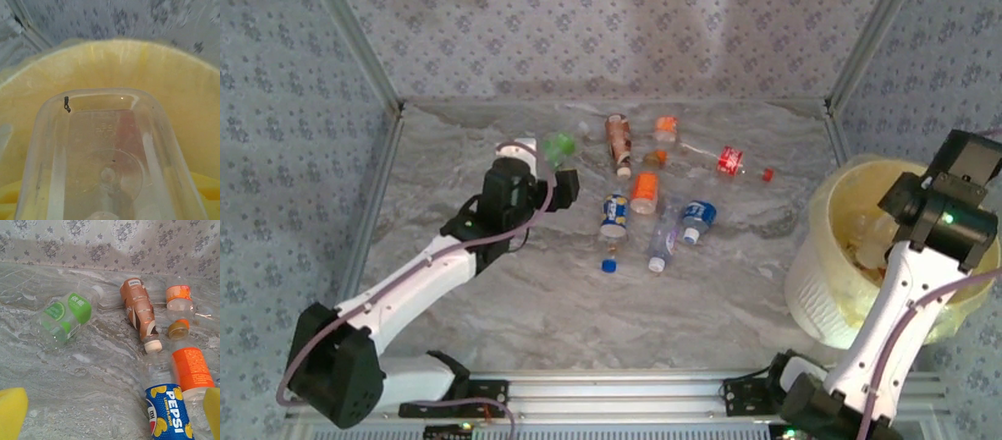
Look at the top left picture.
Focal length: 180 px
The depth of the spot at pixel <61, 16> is 411 millimeters.
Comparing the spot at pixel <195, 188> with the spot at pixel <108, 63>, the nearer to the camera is the spot at pixel <195, 188>.
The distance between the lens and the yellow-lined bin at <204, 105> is 187 millimeters.
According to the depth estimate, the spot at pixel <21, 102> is 168 millimeters from the camera.
